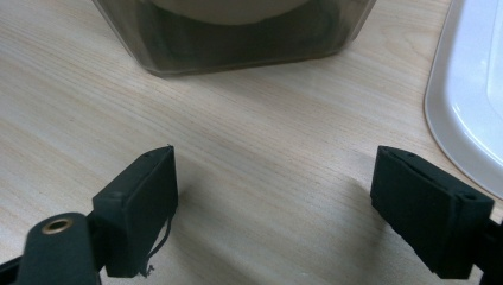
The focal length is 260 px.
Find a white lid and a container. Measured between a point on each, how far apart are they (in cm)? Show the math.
White lid: at (463, 102), depth ≈ 11.0 cm
Container: at (184, 36), depth ≈ 11.1 cm
Gap in the image plane ≈ 12.3 cm
Depth gap = 11.1 - 11.0 = 0.1 cm
Total distance = √(gap in the image plane² + depth gap²) = √(12.3² + 0.1²) = 12.3 cm
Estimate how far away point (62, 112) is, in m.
0.126
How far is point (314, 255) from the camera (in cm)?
9.3
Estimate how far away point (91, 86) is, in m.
0.134
